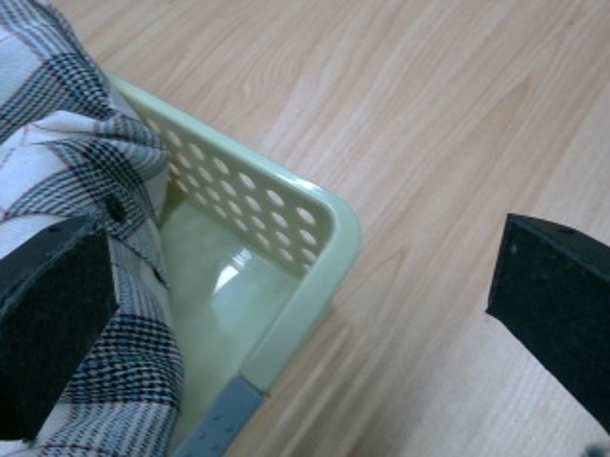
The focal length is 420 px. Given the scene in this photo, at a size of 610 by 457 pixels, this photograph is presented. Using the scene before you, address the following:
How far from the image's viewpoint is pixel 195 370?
0.200m

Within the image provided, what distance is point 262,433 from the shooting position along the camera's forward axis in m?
0.186

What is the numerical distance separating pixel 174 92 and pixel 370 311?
213mm

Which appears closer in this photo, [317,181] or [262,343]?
[262,343]

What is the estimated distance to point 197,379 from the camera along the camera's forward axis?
198mm

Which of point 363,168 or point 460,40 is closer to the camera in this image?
point 363,168

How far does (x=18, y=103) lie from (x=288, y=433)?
0.187 meters

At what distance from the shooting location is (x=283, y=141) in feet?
0.876

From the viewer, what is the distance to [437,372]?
0.194m

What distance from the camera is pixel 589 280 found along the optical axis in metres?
0.072

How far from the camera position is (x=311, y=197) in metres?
0.145

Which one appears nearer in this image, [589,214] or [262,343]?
[262,343]

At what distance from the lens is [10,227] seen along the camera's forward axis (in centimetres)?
13.1

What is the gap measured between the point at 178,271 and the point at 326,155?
0.114 metres

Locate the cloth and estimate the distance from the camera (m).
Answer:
[6,122], 0.167 m

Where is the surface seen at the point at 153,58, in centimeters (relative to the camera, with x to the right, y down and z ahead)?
(-12.2, -13.8, 32.2)

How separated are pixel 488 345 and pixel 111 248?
0.171 m

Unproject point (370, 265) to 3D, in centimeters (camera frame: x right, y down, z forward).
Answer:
(3.4, 2.0, 22.2)
